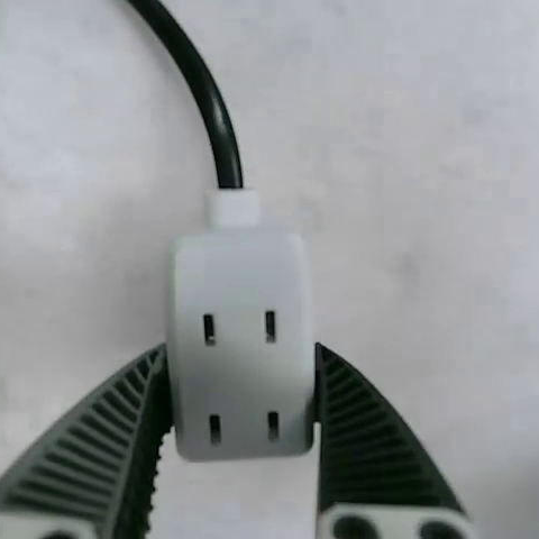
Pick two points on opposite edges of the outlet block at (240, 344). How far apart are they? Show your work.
True size ≈ 5.0 cm
Edges: (232, 230), (249, 458)
Size in the image = √((249 - 232)² + (458 - 230)²) = 229 px
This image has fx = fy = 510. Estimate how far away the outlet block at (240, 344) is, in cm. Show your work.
Depth = focal length · true size / size in the image = 510 · 5.0 / 229 = 11.1 cm
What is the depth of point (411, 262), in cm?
14.0
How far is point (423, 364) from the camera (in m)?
0.160
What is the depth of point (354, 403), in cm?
10.3
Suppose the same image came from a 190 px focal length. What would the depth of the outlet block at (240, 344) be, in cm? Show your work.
Depth = focal length · true size / size in the image = 190 · 5.0 / 229 = 4.1 cm
